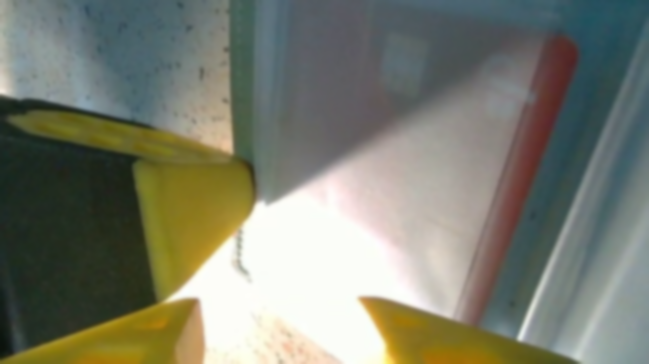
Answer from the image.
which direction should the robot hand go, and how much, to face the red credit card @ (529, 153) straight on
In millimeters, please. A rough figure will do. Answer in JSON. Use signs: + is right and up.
{"right_mm": 41, "up_mm": 37}
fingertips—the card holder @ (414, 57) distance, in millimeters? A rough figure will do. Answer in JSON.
{"value_mm": 57}
